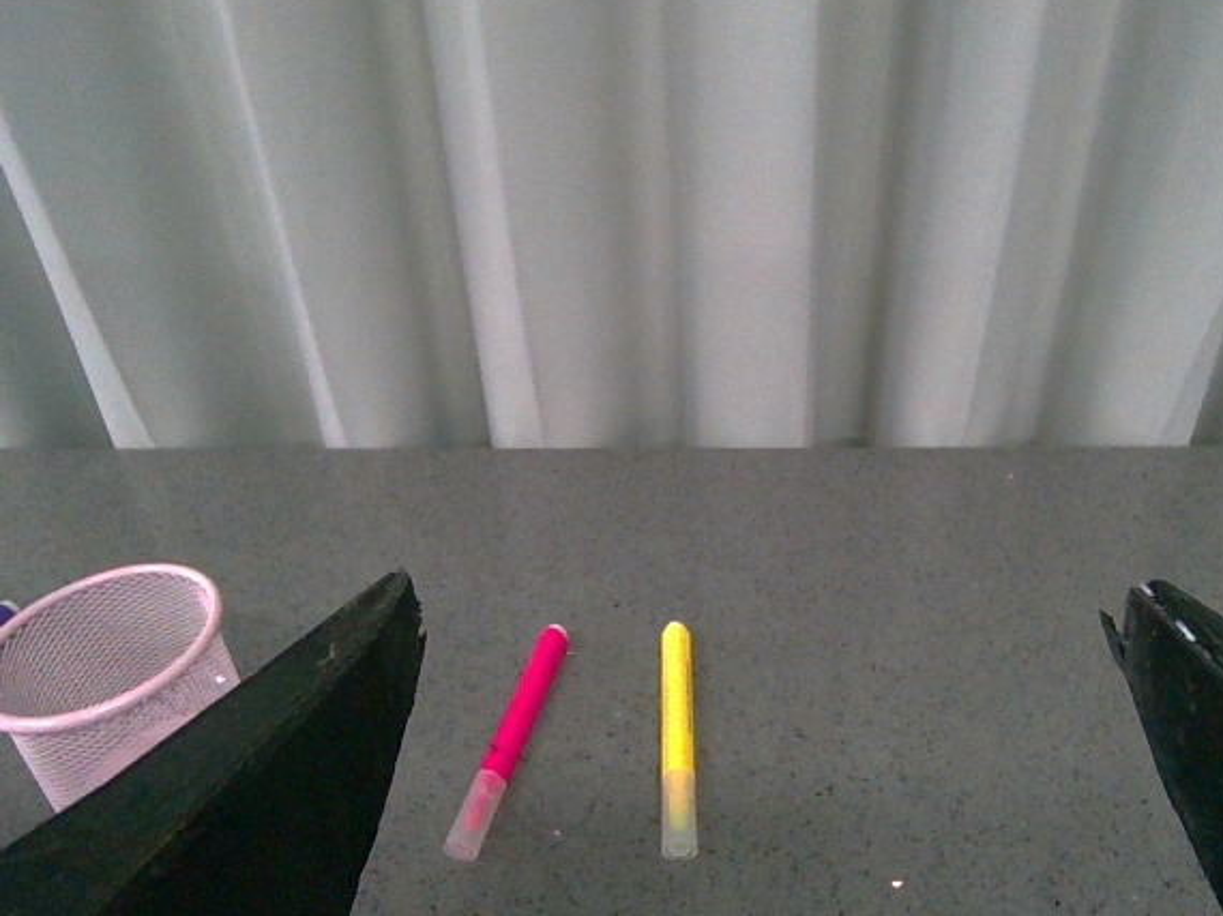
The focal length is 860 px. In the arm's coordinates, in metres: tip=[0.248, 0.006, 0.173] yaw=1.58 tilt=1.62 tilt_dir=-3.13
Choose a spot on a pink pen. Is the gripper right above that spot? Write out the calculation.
Pink pen: pixel (511, 739)
Where the gripper would land: below the picture
Gap right in the picture ≈ -0.098 m
Gap up in the picture ≈ 0.210 m
Picture right, in the arm's axes = (cos(yaw), sin(yaw)) = (cos(1.58), sin(1.58)) = (-0.009, 1.000)
Picture up, in the arm's axes = (-sin(yaw), cos(yaw)) = (-1.000, -0.009)
Move = gap right × picture right + gap up × picture up = -0.098 × (-0.009, 1.000) + 0.210 × (-1.000, -0.009) = (-0.209, -0.100) m
Target = tip + move = (0.248, 0.006) + (-0.209, -0.100) = (0.039, -0.094) m
Length of the move = √((-0.209)² + (-0.100)²) = 0.232 m
Lined up (within 0.02 m)? 0.232 ≥ 0.02, so no
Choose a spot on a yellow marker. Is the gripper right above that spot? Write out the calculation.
Yellow marker: pixel (676, 762)
Where the gripper would land: below the picture
Gap right in the picture ≈ -0.020 m
Gap up in the picture ≈ 0.195 m
Picture right, in the arm's axes = (cos(yaw), sin(yaw)) = (cos(1.58), sin(1.58)) = (-0.009, 1.000)
Picture up, in the arm's axes = (-sin(yaw), cos(yaw)) = (-1.000, -0.009)
Move = gap right × picture right + gap up × picture up = -0.020 × (-0.009, 1.000) + 0.195 × (-1.000, -0.009) = (-0.195, -0.022) m
Target = tip + move = (0.248, 0.006) + (-0.195, -0.022) = (0.053, -0.016) m
Length of the move = √((-0.195)² + (-0.022)²) = 0.196 m
Lined up (within 0.02 m)? 0.196 ≥ 0.02, so no
